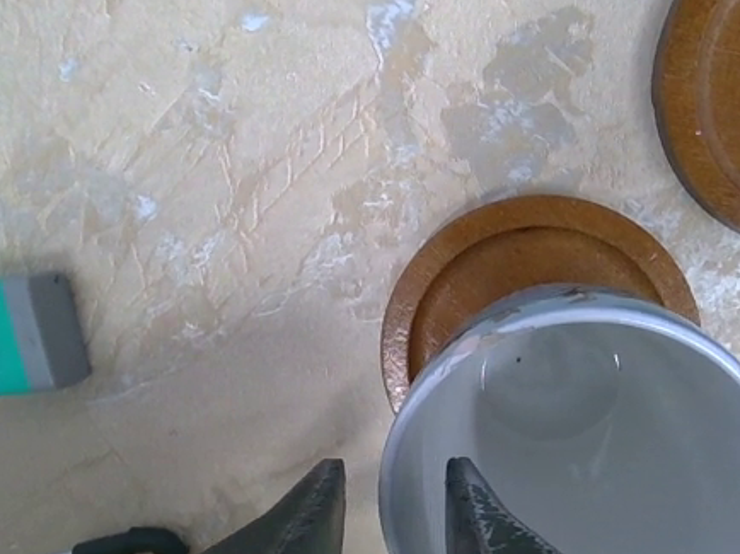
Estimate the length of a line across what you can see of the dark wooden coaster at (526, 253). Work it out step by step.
Actual span ≈ 9.6 cm
Opposite edges: (383, 324), (659, 244)
Span in the image = √((659 − 383)² + (324 − 244)²) = 287 px
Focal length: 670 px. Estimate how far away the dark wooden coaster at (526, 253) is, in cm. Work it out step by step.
Depth = focal length × actual span / span in the image = 670 × 9.6 / 287 = 22.4 cm
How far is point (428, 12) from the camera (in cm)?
21.6
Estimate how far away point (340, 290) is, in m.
0.242
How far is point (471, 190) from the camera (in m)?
0.228
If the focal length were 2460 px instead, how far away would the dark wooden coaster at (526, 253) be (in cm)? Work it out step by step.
Depth = focal length × actual span / span in the image = 2460 × 9.6 / 287 = 82.3 cm
